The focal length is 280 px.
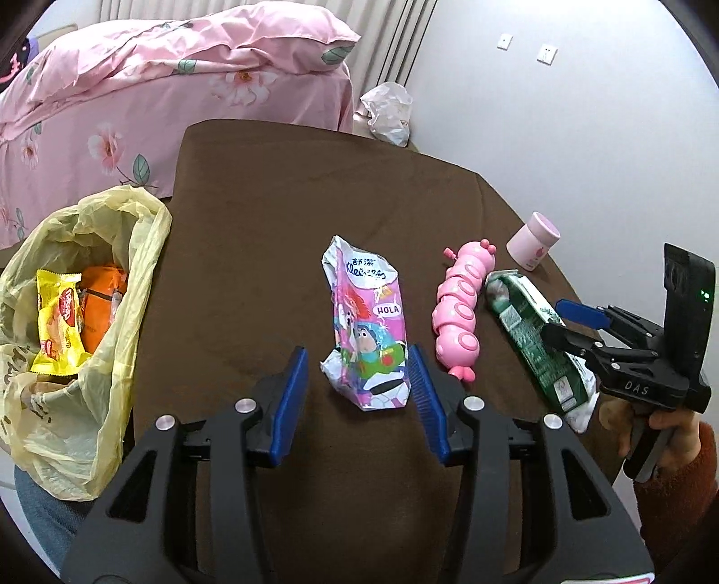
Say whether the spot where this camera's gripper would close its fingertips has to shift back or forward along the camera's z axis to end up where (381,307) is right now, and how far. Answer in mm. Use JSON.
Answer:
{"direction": "forward", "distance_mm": 49}

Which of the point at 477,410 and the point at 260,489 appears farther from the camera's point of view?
the point at 260,489

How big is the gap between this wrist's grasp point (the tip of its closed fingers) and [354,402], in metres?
0.024

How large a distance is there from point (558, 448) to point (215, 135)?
1.327ft

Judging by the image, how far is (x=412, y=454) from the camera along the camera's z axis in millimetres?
131

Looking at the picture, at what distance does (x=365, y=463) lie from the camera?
121 mm

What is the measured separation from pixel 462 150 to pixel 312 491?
1.470 meters

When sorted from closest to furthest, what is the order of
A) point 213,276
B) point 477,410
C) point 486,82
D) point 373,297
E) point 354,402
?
point 477,410, point 354,402, point 213,276, point 373,297, point 486,82

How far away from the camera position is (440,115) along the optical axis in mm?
1366

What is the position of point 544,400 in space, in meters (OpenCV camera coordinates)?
(0.163, 0.100, 0.185)

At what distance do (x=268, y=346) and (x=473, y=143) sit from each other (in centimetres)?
136.6

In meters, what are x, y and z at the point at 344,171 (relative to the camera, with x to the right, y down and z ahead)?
(-0.014, -0.134, 0.303)

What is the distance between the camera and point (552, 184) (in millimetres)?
725

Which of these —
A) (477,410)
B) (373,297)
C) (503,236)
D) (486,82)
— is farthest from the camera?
(486,82)

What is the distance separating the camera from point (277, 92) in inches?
14.15

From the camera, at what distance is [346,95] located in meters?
0.425

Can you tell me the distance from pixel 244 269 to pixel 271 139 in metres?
0.229

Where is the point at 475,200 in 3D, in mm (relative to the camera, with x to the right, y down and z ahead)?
(195, -142, 408)

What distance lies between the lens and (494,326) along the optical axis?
0.728 feet

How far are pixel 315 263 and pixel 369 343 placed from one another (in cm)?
7.2

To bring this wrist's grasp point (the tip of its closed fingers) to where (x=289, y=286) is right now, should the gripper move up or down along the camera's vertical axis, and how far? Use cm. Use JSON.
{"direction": "up", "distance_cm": 3.5}

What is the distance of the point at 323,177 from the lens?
11.00 inches

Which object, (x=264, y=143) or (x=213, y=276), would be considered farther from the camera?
(x=264, y=143)

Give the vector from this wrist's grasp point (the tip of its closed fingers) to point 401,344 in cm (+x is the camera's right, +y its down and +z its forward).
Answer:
(2.8, 0.1, 3.6)

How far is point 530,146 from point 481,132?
0.332 metres

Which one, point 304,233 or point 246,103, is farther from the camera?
point 246,103

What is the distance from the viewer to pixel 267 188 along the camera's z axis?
236 mm
